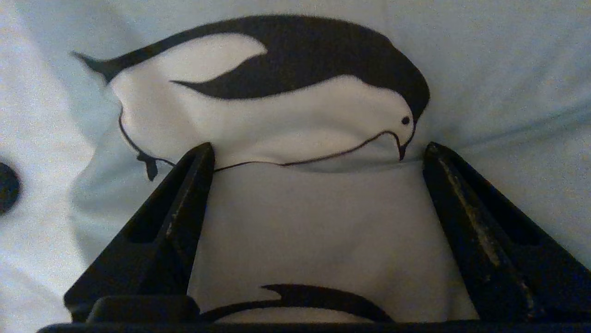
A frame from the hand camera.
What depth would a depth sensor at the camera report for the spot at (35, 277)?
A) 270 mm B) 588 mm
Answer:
A) 270 mm
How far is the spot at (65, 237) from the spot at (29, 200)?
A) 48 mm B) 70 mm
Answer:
A) 48 mm
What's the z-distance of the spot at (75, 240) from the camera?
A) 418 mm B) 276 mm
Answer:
B) 276 mm
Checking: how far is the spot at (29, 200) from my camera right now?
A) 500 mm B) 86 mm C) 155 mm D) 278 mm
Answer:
D) 278 mm
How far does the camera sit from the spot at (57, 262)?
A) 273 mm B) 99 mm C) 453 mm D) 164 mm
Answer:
A) 273 mm
